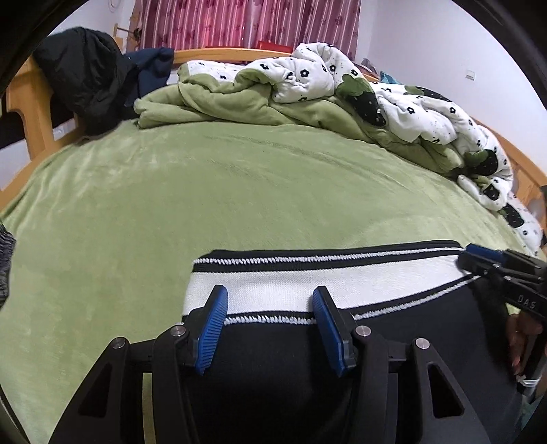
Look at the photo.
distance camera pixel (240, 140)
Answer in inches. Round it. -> About 16 inches.
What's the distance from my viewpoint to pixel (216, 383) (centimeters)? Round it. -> About 8 centimeters.
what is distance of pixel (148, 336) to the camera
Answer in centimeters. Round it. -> About 12 centimeters.
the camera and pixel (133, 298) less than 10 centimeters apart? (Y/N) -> N.
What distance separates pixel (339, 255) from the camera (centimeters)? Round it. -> About 14 centimeters.
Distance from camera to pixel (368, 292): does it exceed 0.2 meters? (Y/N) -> N.
